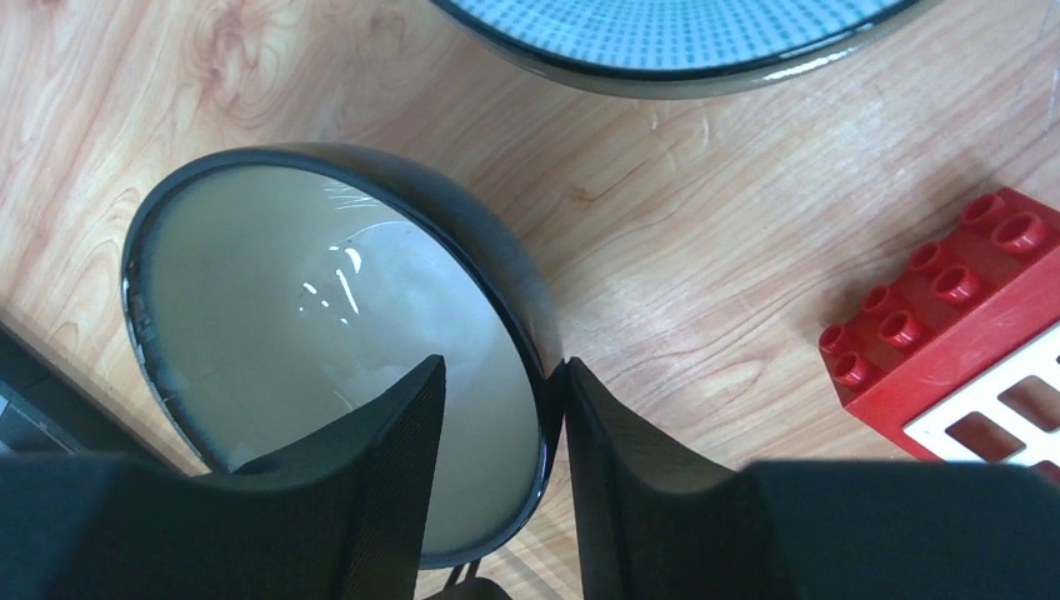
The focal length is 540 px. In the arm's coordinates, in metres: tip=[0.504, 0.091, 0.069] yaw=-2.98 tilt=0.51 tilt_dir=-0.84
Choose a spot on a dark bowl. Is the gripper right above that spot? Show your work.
Dark bowl: pixel (314, 313)
Where the gripper would land: (544, 301)
Gap right in the image ≈ -0.070 m
Gap up in the image ≈ 0.001 m
Image right, in the arm's axes = (cos(yaw), sin(yaw)) = (cos(-2.98), sin(-2.98)) = (-0.987, -0.161)
Image up, in the arm's axes = (-sin(yaw), cos(yaw)) = (0.161, -0.987)
Move = gap right * image right + gap up * image up = -0.070 * (-0.987, -0.161) + 0.001 * (0.161, -0.987) = (0.069, 0.010) m
Target = tip + move = (0.504, 0.091) + (0.069, 0.010) = (0.573, 0.101) m
Length of the move = sqrt(0.069^2 + 0.010^2) = 0.070 m
Lined up (within 0.02 m)? 0.070 >= 0.02, so no
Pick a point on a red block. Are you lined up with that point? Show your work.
Red block: pixel (961, 325)
Where the gripper would land: (544, 301)
Gap right in the image ≈ 0.108 m
Gap up in the image ≈ 0.022 m, after correcting for the viewing angle (in raw pixels, the point is below the landing spot)
Image right, in the arm's axes = (cos(yaw), sin(yaw)) = (cos(-2.98), sin(-2.98)) = (-0.987, -0.161)
Image up, in the arm's axes = (-sin(yaw), cos(yaw)) = (0.161, -0.987)
Move = gap right * image right + gap up * image up = 0.108 * (-0.987, -0.161) + 0.022 * (0.161, -0.987) = (-0.103, -0.039) m
Target = tip + move = (0.504, 0.091) + (-0.103, -0.039) = (0.401, 0.052) m
Length of the move = sqrt((-0.103)^2 + (-0.039)^2) = 0.110 m
Lined up (within 0.02 m)? 0.110 >= 0.02, so no
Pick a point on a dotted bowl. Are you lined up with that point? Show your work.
Dotted bowl: pixel (675, 38)
Where the gripper would land: (544, 301)
Gap right in the image ≈ 0.038 m
Gap up in the image ≈ 0.082 m
Image right, in the arm's axes = (cos(yaw), sin(yaw)) = (cos(-2.98), sin(-2.98)) = (-0.987, -0.161)
Image up, in the arm's axes = (-sin(yaw), cos(yaw)) = (0.161, -0.987)
Move = gap right * image right + gap up * image up = 0.038 * (-0.987, -0.161) + 0.082 * (0.161, -0.987) = (-0.024, -0.087) m
Target = tip + move = (0.504, 0.091) + (-0.024, -0.087) = (0.480, 0.004) m
Length of the move = sqrt((-0.024)^2 + (-0.087)^2) = 0.090 m
Lined up (within 0.02 m)? 0.090 >= 0.02, so no
